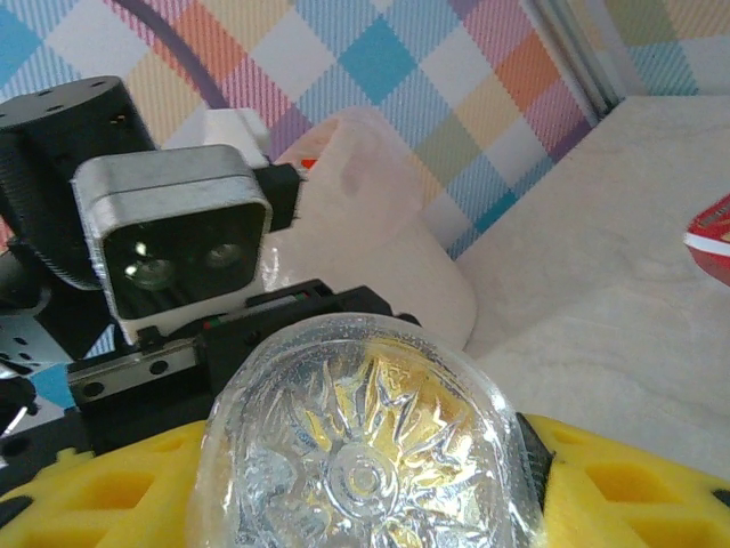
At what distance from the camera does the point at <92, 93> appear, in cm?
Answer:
Roughly 17.4 cm.
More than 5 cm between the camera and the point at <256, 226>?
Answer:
yes
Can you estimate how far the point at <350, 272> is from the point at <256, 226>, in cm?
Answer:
Roughly 35.3 cm.
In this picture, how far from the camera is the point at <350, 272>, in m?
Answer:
About 0.475 m.
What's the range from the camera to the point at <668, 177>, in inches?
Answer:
20.6 in from the camera.
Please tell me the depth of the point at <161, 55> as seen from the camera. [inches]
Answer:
The depth is 23.1 in.
